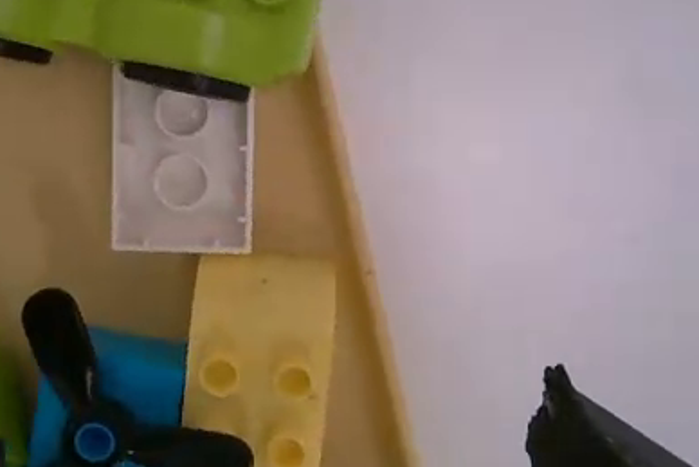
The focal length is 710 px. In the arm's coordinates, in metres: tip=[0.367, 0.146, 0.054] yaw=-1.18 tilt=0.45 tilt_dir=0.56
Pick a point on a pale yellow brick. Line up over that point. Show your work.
Pale yellow brick: pixel (269, 352)
Going straight down, the gripper lands at: (280, 320)
Offset right in the image ≈ -0.003 m
Offset up in the image ≈ -0.006 m
Image right, in the arm's axes = (cos(yaw), sin(yaw)) = (cos(-1.18), sin(-1.18)) = (0.381, -0.925)
Image up, in the arm's axes = (-sin(yaw), cos(yaw)) = (0.925, 0.381)
Move = offset right × image right + offset up × image up = -0.003 × (0.381, -0.925) + (-0.006) × (0.925, 0.381) = (-0.007, 0.000) m
Goal = tip + move = (0.367, 0.146) + (-0.007, 0.000) = (0.360, 0.146) m
Length of the move = √((-0.007)² + 0.000²) = 0.007 m
Lined up before moving (within 0.02 m)? 0.007 < 0.02, so yes
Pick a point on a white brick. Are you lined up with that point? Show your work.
White brick: pixel (181, 173)
Going straight down, the gripper lands at: (280, 320)
Offset right in the image ≈ -0.023 m
Offset up in the image ≈ 0.033 m
Image right, in the arm's axes = (cos(yaw), sin(yaw)) = (cos(-1.18), sin(-1.18)) = (0.381, -0.925)
Image up, in the arm's axes = (-sin(yaw), cos(yaw)) = (0.925, 0.381)
Move = offset right × image right + offset up × image up = -0.023 × (0.381, -0.925) + 0.033 × (0.925, 0.381) = (0.022, 0.034) m
Goal = tip + move = (0.367, 0.146) + (0.022, 0.034) = (0.389, 0.180) m
Length of the move = √(0.022² + 0.034²) = 0.040 m
Lined up (within 0.02 m)? 0.040 ≥ 0.02, so no
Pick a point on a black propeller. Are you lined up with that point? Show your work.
Black propeller: pixel (96, 440)
Going straight down, the gripper lands at: (280, 320)
Offset right in the image ≈ -0.039 m
Offset up in the image ≈ -0.024 m
Image right, in the arm's axes = (cos(yaw), sin(yaw)) = (cos(-1.18), sin(-1.18)) = (0.381, -0.925)
Image up, in the arm's axes = (-sin(yaw), cos(yaw)) = (0.925, 0.381)
Move = offset right × image right + offset up × image up = -0.039 × (0.381, -0.925) + (-0.024) × (0.925, 0.381) = (-0.037, 0.027) m
Goal = tip + move = (0.367, 0.146) + (-0.037, 0.027) = (0.330, 0.173) m
Length of the move = √((-0.037)² + 0.027²) = 0.046 m
Lined up (within 0.02 m)? 0.046 ≥ 0.02, so no
